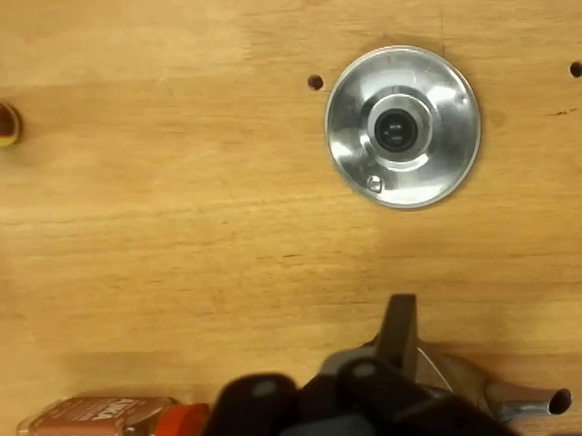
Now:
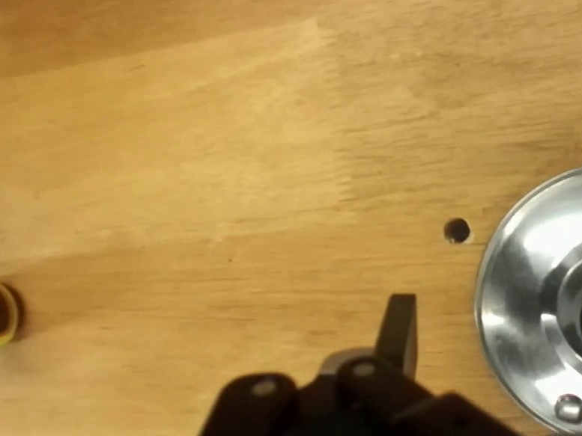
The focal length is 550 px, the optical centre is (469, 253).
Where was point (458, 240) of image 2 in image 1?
[316, 88]
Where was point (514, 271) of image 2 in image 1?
[345, 106]
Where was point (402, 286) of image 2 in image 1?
[282, 115]
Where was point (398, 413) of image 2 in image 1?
on the gripper
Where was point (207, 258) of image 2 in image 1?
[155, 92]
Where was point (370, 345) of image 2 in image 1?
[263, 150]
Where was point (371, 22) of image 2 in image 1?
out of view
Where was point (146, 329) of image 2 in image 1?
[113, 137]
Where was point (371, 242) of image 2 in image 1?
[262, 87]
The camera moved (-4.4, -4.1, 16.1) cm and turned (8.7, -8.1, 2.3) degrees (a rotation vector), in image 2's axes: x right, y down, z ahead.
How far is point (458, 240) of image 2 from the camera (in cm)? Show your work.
In image 1: (316, 88)
Lens distortion: small
Corrected for the turn = (316, 88) rotated by (-8.7, 8.1, -2.3) degrees = (396, 183)
Parallax in x = 396 − 458 = -62 px
Pixels from centre = 396 − 469 = -73 px
Depth = (focal length × move right − pixels from centre × move ahead) ÷ parallax = (550 × (-4.4) − (-73) × 16.1) ÷ (-62) = (-2420 − (-1175.3)) ÷ (-62) = -1244.7 ÷ (-62) = 20.1 cm
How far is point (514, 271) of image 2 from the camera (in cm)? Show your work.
In image 1: (345, 106)
Lens distortion: small
Corrected for the turn = (345, 106) rotated by (-8.7, 8.1, -2.3) degrees = (423, 198)
Parallax in x = 423 − 514 = -91 px
Pixels from centre = 423 − 469 = -46 px
Depth = (focal length × move right − pixels from centre × move ahead) ÷ parallax = (550 × (-4.4) − (-46) × 16.1) ÷ (-91) = (-2420 − (-740.6)) ÷ (-91) = -1679.4 ÷ (-91) = 18.5 cm
